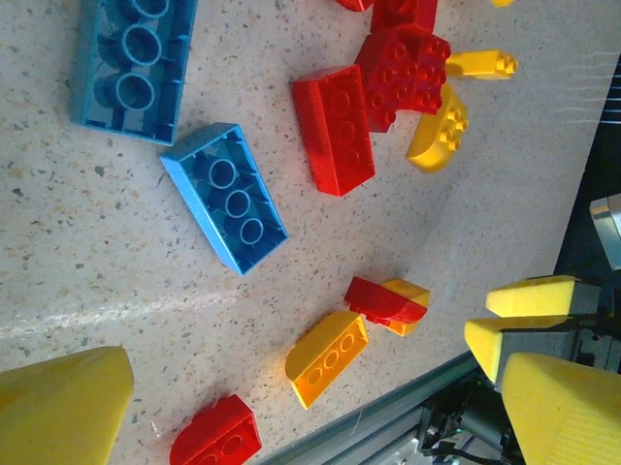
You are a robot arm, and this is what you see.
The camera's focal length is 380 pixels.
Question: Would pulling the yellow lego located at 324,353 toward the blue brick located at 210,165 mean dragging it to the right in the image?
A) no
B) yes
Answer: A

Question: Would a gripper moving from the orange-yellow lego located at 486,65 to the blue brick located at 210,165 need to go leftward in the frame?
A) yes
B) no
Answer: A

Question: Pushing it away from the image centre, which direction does the orange-yellow lego located at 486,65 go: right or left?
A) right
B) left
Answer: A

Question: After exchanging the positions of the blue brick located at 210,165 and the orange-yellow lego located at 486,65, would the camera see the orange-yellow lego located at 486,65 as the more distant of the two?
A) yes
B) no
Answer: B

